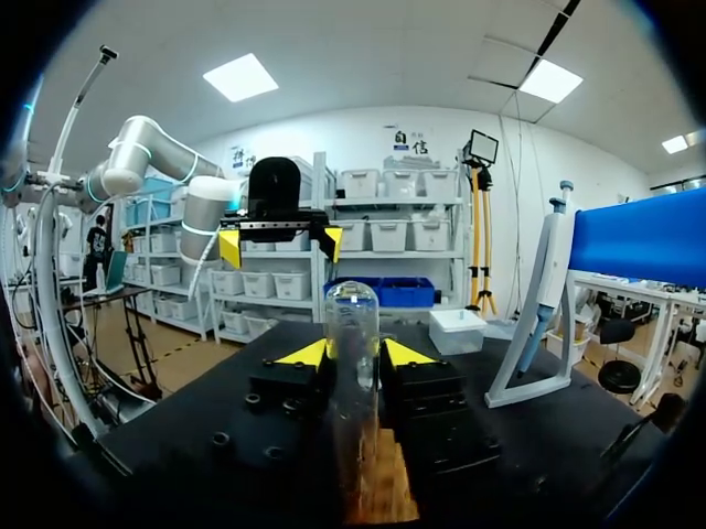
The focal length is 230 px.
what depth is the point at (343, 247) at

about 1781 mm

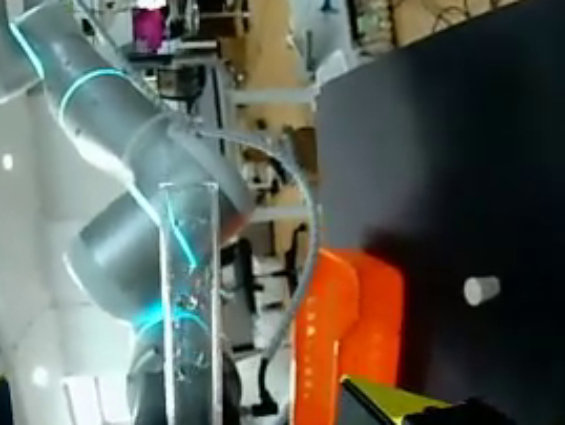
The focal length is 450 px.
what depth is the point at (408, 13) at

about 1635 mm

